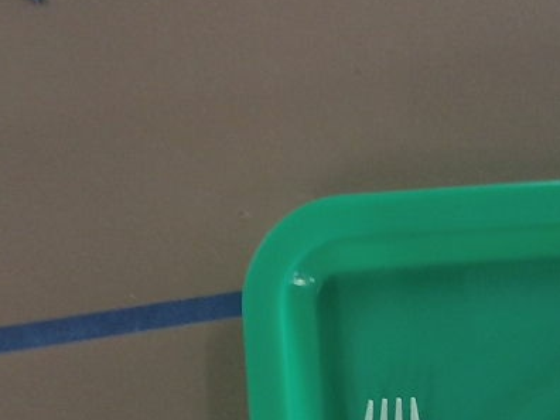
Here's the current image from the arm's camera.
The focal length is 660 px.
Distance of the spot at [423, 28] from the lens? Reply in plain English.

From the viewpoint of this photo, the spot at [423, 28] is 26cm away.

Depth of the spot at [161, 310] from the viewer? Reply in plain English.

The distance between the lens and the spot at [161, 310] is 25cm.

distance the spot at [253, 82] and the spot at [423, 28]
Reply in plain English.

The distance of the spot at [253, 82] from the spot at [423, 28] is about 7cm.

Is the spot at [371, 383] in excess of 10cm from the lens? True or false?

True.

